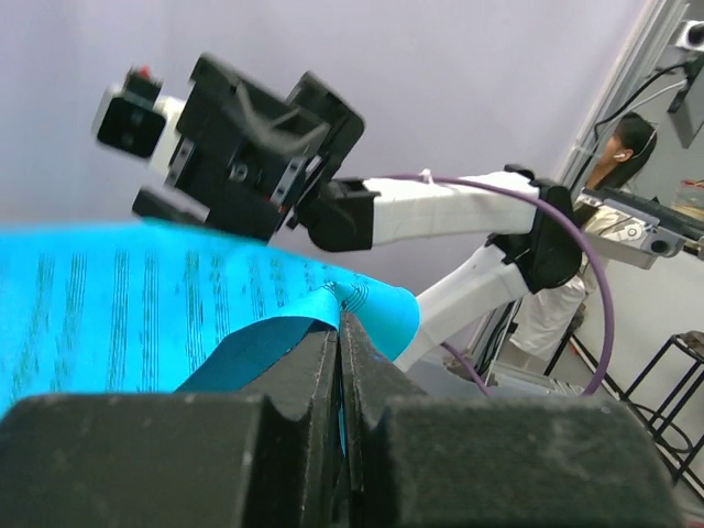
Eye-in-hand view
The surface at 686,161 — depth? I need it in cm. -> about 275 cm
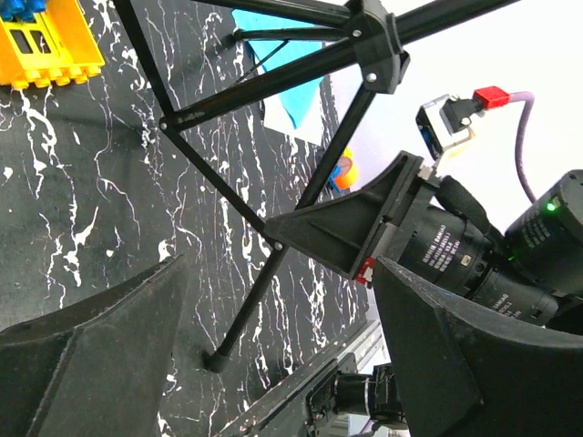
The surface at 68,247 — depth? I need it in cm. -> about 26 cm
